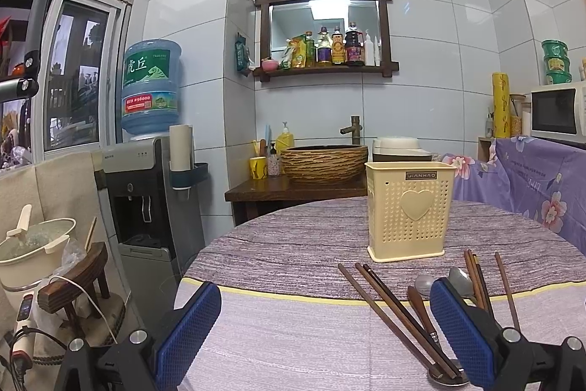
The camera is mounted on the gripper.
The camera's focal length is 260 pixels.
Q: Does the woven basin at (330,163) fit in 0.1 m of space side to side?
A: no
Q: What's the distance from my viewpoint to the brown chopstick at (502,270), in metres?
A: roughly 0.34 m
Q: Compute the depth of the cream perforated utensil holder at (408,195) in camera coordinates. (Unit: metres)
A: roughly 0.38 m
Q: distance the woven basin at (330,163) and the brown chopstick at (502,270)
(Unit: metres)
A: roughly 0.75 m
Q: Give me a length estimate for the woven basin at (330,163). (Unit: metres)
A: roughly 0.34 m
